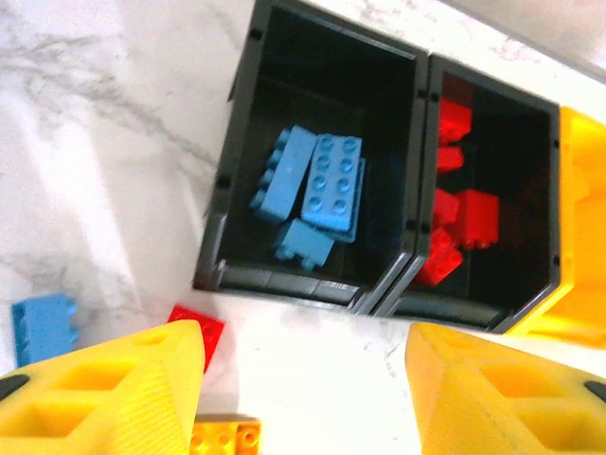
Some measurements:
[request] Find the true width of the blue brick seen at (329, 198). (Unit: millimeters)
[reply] ~31 millimetres
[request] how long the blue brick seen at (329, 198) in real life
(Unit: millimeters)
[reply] ~65 millimetres
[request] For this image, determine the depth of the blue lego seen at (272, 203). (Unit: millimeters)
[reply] ~242 millimetres
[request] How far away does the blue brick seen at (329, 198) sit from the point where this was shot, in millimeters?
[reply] ~243 millimetres
